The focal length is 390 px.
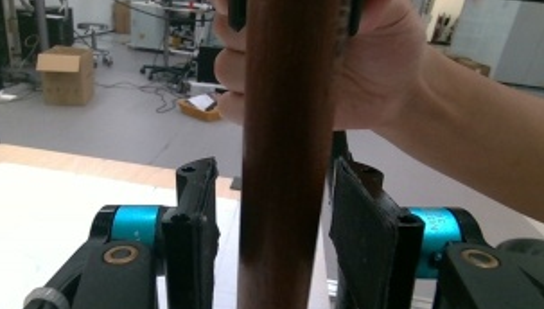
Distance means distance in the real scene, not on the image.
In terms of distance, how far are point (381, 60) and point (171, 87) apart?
3.592 metres

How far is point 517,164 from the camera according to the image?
0.245 metres

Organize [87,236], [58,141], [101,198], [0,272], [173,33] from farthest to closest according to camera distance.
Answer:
1. [173,33]
2. [58,141]
3. [101,198]
4. [87,236]
5. [0,272]

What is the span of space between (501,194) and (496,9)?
472.4 cm

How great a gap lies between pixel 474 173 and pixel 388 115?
0.077 meters

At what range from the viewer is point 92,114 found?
264.4cm

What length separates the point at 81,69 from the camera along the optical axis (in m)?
2.714

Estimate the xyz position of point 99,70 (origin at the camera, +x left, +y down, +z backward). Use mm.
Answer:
(1745, -845, -3830)

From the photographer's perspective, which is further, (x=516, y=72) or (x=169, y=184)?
(x=516, y=72)

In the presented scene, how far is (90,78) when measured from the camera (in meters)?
2.925

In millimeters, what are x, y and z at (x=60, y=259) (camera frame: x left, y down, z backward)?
(230, 114, -398)

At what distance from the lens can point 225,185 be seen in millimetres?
639

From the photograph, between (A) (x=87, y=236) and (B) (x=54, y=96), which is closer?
(A) (x=87, y=236)

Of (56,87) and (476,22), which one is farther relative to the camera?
(476,22)

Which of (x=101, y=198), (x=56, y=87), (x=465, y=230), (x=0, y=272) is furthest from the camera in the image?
(x=56, y=87)

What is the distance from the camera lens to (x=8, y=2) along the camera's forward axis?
10.042 ft

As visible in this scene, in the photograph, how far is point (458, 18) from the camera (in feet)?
14.241

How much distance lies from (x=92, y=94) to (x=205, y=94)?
0.892 metres

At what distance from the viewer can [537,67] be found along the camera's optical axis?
4261 millimetres

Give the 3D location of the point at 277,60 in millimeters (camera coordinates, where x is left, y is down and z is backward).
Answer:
(-1, -18, -78)

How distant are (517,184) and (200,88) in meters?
3.125

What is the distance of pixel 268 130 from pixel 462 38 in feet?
16.097

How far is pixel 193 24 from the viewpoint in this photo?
14.729 ft
